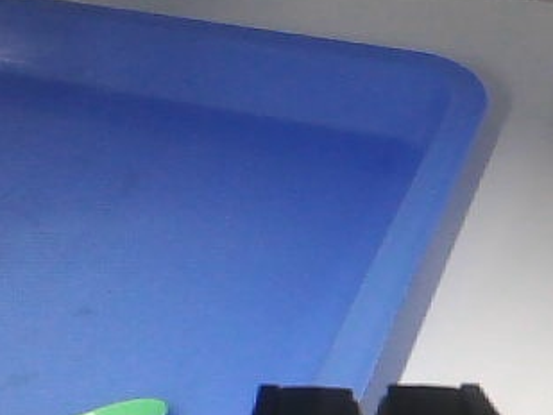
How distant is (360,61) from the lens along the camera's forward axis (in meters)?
0.360

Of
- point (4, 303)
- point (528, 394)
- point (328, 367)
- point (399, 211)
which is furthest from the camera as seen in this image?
point (4, 303)

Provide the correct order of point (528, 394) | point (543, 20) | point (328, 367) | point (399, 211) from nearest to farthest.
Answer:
point (328, 367), point (528, 394), point (399, 211), point (543, 20)

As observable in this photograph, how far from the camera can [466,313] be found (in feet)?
0.932

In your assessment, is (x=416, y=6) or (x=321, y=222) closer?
(x=321, y=222)

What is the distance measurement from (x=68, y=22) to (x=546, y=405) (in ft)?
0.902

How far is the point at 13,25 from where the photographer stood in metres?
0.427

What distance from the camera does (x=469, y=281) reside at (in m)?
0.296

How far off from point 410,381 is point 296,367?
36 mm

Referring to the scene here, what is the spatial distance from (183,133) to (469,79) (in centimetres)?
12.2

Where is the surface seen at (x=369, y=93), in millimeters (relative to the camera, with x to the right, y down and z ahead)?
(38, -47, 361)

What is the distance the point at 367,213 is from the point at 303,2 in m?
0.196

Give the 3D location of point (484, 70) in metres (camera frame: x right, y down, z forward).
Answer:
(0.097, -0.064, 0.407)

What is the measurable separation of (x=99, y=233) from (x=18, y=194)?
4.4 centimetres

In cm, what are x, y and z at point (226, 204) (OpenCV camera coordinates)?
(-1.9, -0.1, 33.7)

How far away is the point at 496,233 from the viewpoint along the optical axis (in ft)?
1.030

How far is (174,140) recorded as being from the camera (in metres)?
0.375

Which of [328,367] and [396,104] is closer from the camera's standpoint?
[328,367]

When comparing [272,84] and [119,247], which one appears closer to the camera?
[119,247]

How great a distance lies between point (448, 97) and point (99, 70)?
0.167 meters

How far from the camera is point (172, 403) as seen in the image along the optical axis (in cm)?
26.5

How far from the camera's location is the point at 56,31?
0.418m

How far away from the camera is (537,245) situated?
0.307 m
